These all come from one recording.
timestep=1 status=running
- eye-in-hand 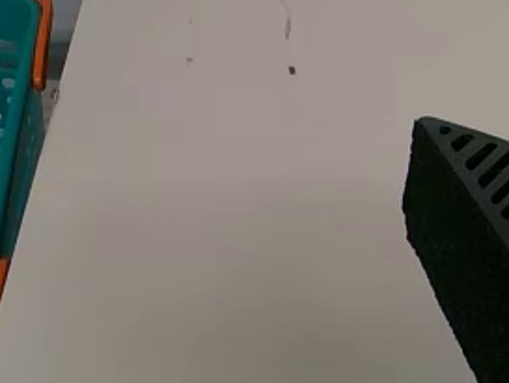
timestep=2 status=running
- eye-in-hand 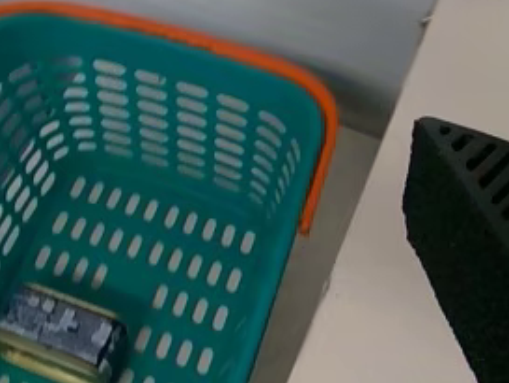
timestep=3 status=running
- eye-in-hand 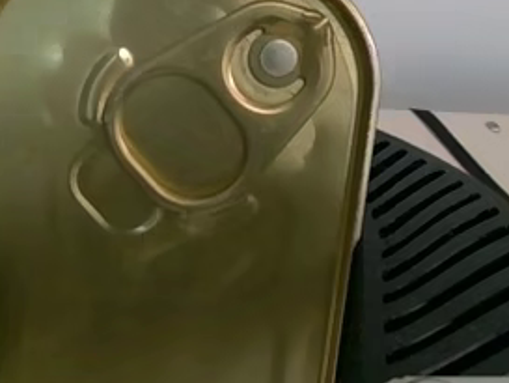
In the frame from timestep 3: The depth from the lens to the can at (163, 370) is 10.3 cm.
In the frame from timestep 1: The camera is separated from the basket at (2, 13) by 51.5 cm.
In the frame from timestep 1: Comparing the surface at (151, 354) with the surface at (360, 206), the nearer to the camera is the surface at (151, 354).
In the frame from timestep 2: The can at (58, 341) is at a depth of 54.5 cm.
